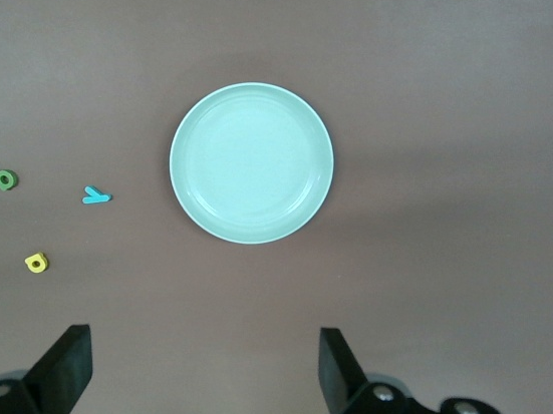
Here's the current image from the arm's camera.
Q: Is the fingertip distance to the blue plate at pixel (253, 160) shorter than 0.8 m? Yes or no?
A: Yes
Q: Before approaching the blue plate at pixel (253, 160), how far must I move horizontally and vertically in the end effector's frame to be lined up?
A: 0.038 m to the right; 0.064 m up
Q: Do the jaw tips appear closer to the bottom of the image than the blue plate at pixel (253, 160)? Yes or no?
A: Yes
